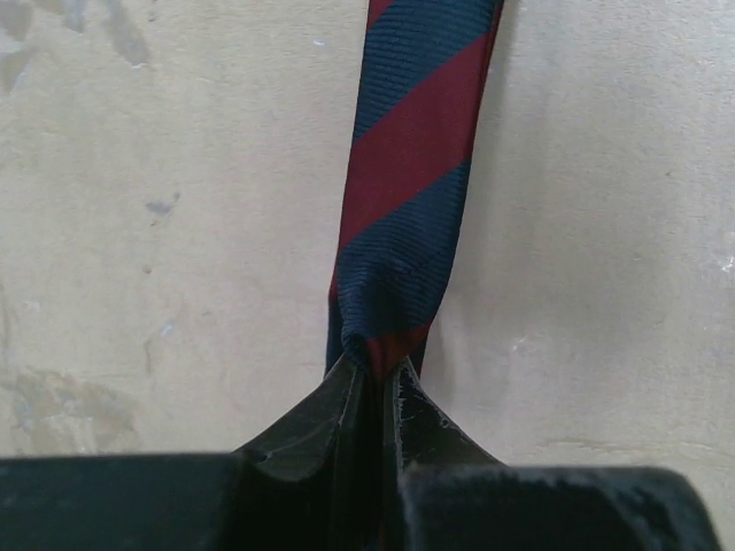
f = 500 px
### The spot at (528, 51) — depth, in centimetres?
15 centimetres

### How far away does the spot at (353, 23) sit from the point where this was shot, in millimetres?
159 millimetres

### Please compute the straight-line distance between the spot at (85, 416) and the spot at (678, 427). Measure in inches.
10 inches

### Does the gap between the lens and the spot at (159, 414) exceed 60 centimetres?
no

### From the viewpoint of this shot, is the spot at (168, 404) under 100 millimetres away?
no

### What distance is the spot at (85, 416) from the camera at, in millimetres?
252 millimetres

